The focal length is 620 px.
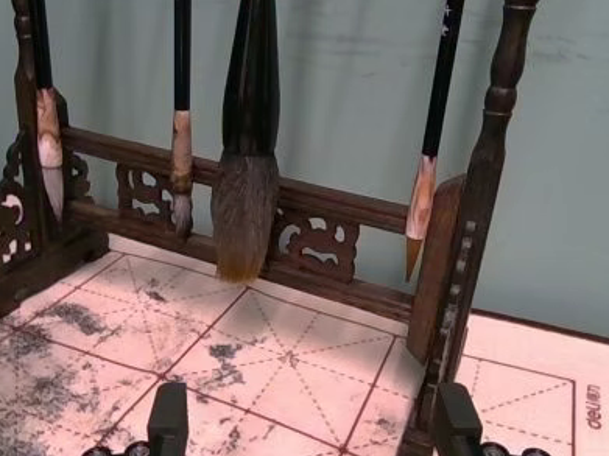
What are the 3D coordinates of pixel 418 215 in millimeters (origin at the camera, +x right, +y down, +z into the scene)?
(48, -5, 262)

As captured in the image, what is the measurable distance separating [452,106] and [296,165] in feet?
0.357

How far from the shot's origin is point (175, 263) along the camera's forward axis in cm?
42.0

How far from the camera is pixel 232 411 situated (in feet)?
0.990

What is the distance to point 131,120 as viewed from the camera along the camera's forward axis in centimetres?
44.5

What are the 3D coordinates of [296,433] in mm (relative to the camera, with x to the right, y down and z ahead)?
(-4, 97, 293)

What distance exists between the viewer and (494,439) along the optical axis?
11.77 inches

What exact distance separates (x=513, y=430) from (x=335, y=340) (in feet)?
0.348

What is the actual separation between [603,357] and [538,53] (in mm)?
176

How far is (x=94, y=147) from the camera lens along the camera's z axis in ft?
1.092

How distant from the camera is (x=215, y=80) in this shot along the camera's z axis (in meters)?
0.409

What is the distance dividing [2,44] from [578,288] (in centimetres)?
44.7

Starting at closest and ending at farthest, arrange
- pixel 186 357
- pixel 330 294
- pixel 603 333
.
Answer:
pixel 330 294
pixel 186 357
pixel 603 333

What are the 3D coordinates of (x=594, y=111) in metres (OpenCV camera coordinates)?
(0.158, -0.064, 0.337)

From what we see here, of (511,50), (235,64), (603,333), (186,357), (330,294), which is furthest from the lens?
(603,333)

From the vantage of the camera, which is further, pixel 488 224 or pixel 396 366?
pixel 396 366

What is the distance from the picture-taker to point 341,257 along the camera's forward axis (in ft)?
0.992

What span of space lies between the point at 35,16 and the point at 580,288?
34.7 cm

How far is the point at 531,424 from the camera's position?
0.308 m

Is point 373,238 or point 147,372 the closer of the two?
point 147,372

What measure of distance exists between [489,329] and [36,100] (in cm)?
29.1

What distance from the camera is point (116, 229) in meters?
0.348

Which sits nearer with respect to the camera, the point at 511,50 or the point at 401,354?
the point at 511,50
